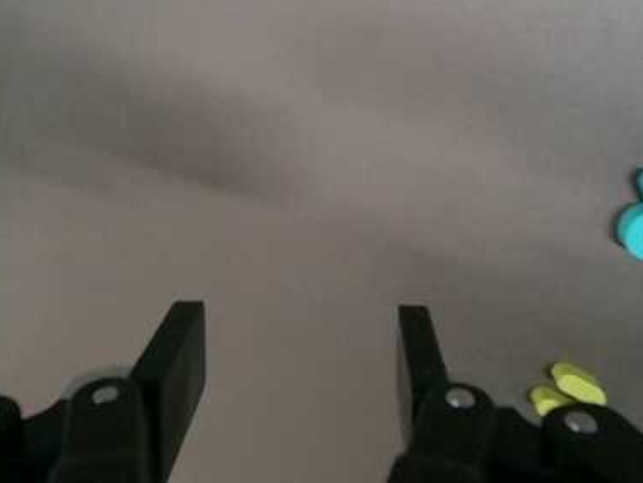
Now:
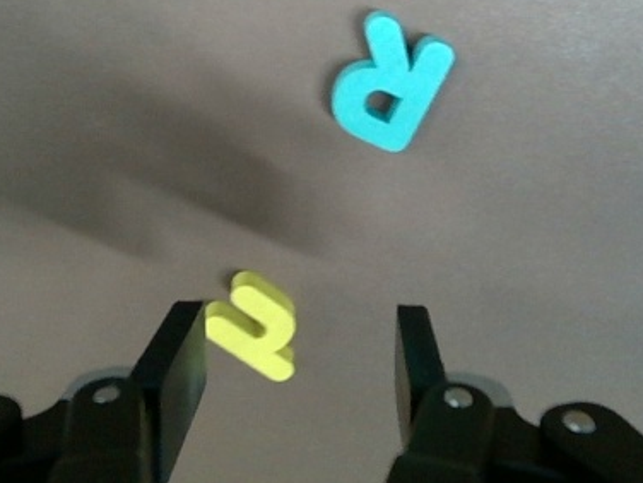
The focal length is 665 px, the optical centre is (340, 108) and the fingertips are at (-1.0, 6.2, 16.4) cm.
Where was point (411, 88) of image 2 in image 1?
out of view
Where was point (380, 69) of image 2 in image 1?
out of view
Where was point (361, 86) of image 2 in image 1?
out of view
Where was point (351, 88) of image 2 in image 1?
[637, 227]
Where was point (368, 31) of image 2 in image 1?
out of view
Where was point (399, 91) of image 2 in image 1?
out of view
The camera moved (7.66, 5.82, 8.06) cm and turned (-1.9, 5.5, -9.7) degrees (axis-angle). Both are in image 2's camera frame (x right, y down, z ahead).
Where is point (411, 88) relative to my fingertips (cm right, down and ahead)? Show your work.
Same point in image 1: out of view, so can't triangulate
Depth by eye ~ 17.9 cm
Right of the camera = (x - centre x) * depth / focal length = (411 - 340) * 17.9 / 665 = 1.9 cm
Down from the camera = (y - centre y) * depth / focal length = (88 - 108) * 17.9 / 665 = -0.5 cm
From the fingertips = (right, down, depth) - fingertips = (1.9, -0.5, 17.9) - (-1.0, 6.2, 16.4) = (2.9, -6.7, 1.5) cm
Between the fingers? no
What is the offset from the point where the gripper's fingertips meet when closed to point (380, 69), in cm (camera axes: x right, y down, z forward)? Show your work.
Same point in image 1: out of view, so can't triangulate
Depth by eye ~ 17.7 cm
Right of the camera = (x - centre x) * depth / focal length = (380 - 340) * 17.7 / 665 = 1.1 cm
Down from the camera = (y - centre y) * depth / focal length = (69 - 108) * 17.7 / 665 = -1.0 cm
From the fingertips = (right, down, depth) - fingertips = (1.1, -1.0, 17.7) - (-1.0, 6.2, 16.4) = (2.1, -7.2, 1.3) cm
Between the fingers? no
